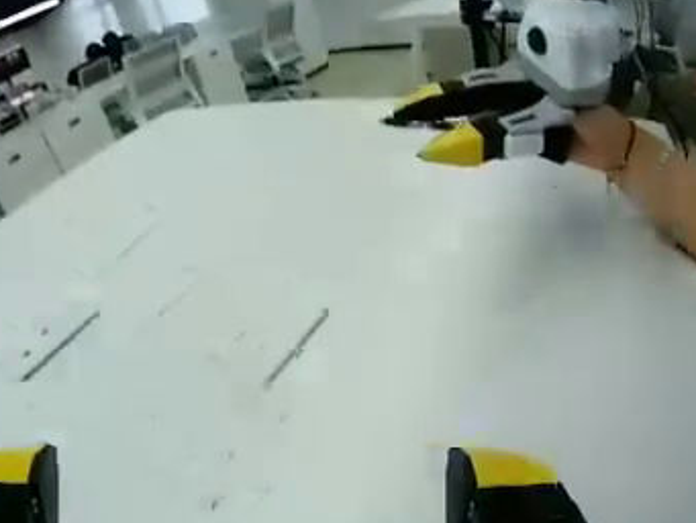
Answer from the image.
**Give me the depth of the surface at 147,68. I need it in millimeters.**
2528

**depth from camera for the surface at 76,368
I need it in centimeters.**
37.7

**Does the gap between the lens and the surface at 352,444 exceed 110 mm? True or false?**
True.

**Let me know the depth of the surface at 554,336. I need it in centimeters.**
31.7

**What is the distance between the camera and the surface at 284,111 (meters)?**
0.897

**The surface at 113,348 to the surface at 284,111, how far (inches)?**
26.2

